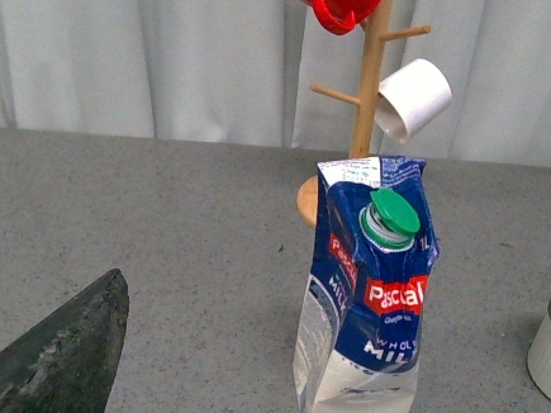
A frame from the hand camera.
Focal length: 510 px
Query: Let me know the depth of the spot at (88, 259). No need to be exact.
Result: From the lens, the spot at (88, 259) is about 51 cm away.
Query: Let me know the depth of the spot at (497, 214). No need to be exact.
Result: From the lens, the spot at (497, 214) is about 61 cm away.
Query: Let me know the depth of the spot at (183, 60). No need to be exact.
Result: From the lens, the spot at (183, 60) is about 66 cm away.
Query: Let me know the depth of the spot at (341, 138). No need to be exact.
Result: From the lens, the spot at (341, 138) is about 71 cm away.
